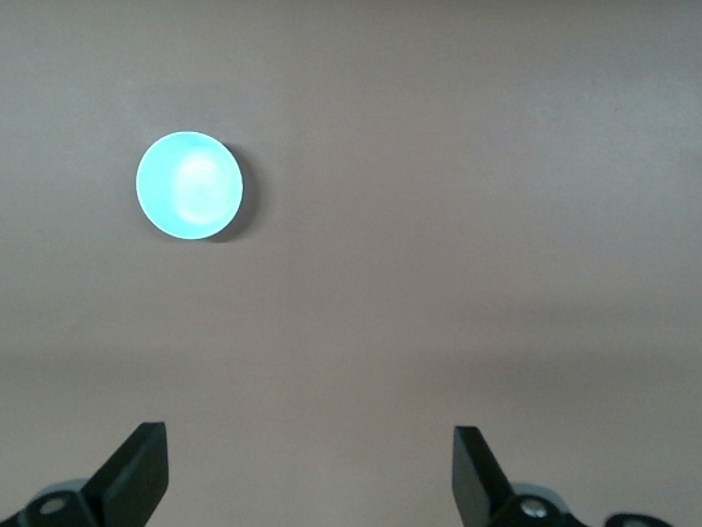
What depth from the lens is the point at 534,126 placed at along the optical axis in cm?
57.5

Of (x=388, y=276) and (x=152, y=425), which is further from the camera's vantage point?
(x=388, y=276)

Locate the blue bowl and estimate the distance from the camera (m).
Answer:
(190, 185), 0.578 m

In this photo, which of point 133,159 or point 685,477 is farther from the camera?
point 685,477

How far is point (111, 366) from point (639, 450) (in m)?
0.68

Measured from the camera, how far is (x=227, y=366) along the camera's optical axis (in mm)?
614

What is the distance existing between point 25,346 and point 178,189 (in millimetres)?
286

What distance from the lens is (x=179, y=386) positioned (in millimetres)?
617

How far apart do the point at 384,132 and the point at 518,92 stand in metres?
0.17

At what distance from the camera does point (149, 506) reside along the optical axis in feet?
0.44

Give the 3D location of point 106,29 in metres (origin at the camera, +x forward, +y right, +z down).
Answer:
(0.561, -0.287, -0.275)

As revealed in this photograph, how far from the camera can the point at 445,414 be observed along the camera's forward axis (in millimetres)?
620

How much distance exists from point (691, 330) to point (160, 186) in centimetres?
67.1

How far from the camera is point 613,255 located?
23.39 inches

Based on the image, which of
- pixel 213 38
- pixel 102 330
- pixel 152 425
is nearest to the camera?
pixel 152 425

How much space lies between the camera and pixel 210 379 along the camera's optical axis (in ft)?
2.02

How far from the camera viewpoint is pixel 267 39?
0.56m

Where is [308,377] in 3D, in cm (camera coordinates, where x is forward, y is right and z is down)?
(61.5, -5.3, 14.4)
